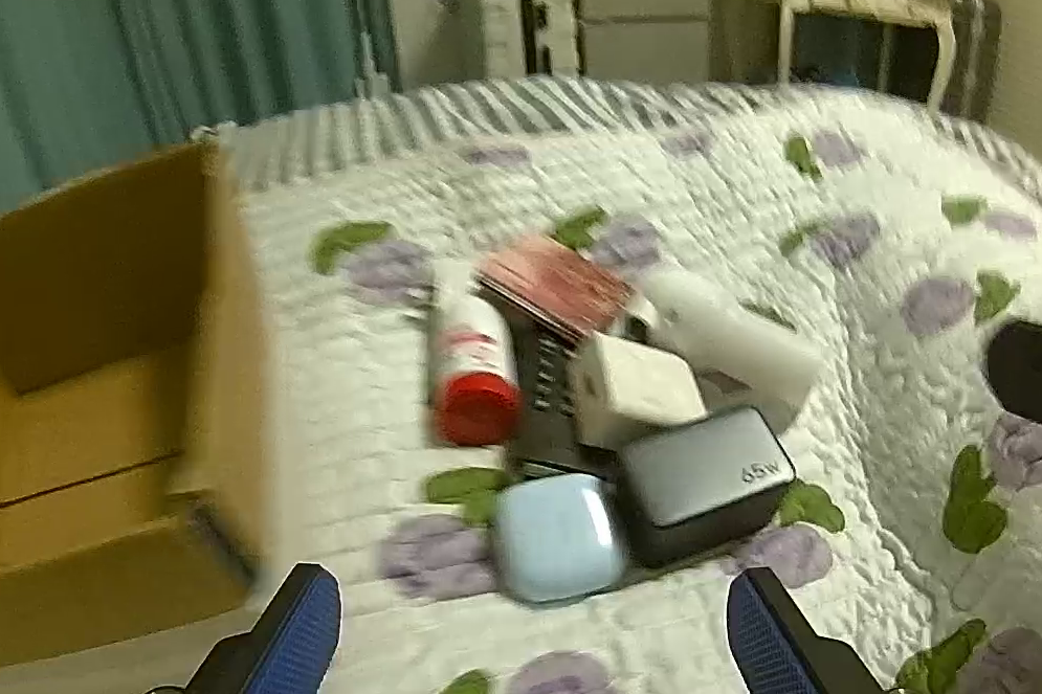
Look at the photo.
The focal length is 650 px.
Prompt: If a person described the red cap at (478,412) as being to the left of the dark grey power bank here, did they make an error?
Options: no | yes
Response: no

Prompt: If a robot asked for the leftmost of the white square charger and the red cap at (478,412) picked the white square charger, did it make a mistake?
Options: no | yes
Response: yes

Prompt: Where should a highlight box go to cover the white cylinder at (728,338), left or right?
Options: right | left
Response: right

